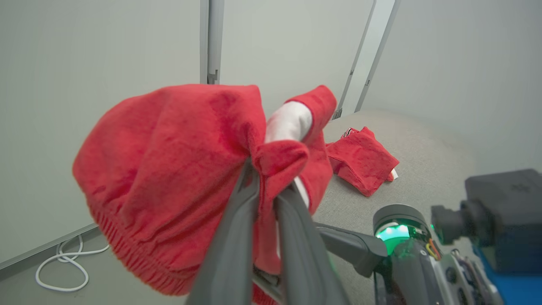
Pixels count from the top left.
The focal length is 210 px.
How broad is the fabric at (x=364, y=164) in cm? Round it. Number only.
Answer:
13
Could you estimate how far the fabric at (x=364, y=164) is from the camera in cm? Round it. Number only.
Answer:
45
